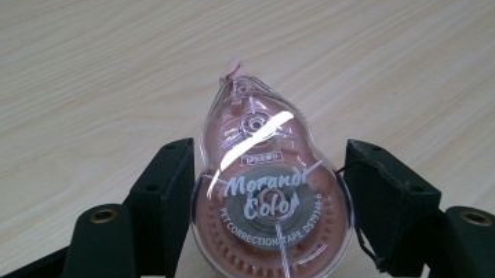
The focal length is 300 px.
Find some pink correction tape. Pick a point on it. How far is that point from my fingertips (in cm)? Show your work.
Where the fingertips would meet: pixel (271, 167), depth ≈ 11.4 cm
Pink correction tape: pixel (272, 219), depth ≈ 7.6 cm
Forward = object depth - fingertip depth = 7.6 - 11.4 = -3.8 cm
Right of the fingertips ≈ -0.3 cm
Down from the fingertips ≈ 1.1 cm
Total distance = √(forward² + right² + down²) = √((-3.8)² + (-0.3)² + 1.1²) = 4.0 cm
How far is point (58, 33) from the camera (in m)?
0.227
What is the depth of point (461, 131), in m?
0.164
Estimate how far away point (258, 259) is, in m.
0.076
